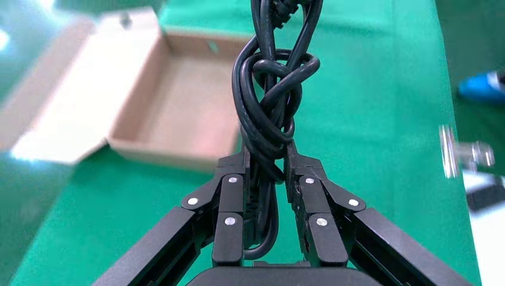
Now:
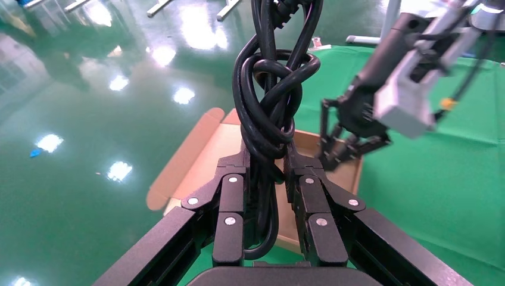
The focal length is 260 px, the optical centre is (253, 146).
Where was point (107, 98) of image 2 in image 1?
out of view
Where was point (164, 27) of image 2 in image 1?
out of view
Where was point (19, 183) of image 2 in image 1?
out of view
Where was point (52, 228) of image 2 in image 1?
out of view
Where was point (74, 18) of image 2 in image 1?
out of view
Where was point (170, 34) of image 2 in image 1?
out of view
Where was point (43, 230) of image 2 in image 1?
out of view
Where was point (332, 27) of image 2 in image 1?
out of view
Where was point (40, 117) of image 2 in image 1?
out of view
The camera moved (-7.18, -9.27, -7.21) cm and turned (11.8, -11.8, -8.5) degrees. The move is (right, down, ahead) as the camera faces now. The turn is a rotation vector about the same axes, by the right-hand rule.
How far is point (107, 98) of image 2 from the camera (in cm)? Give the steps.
Match in image 1: out of view, so can't triangulate
Depth ≈ 81.6 cm
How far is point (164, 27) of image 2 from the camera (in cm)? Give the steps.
Match in image 1: out of view, so can't triangulate
Depth ≈ 106.2 cm
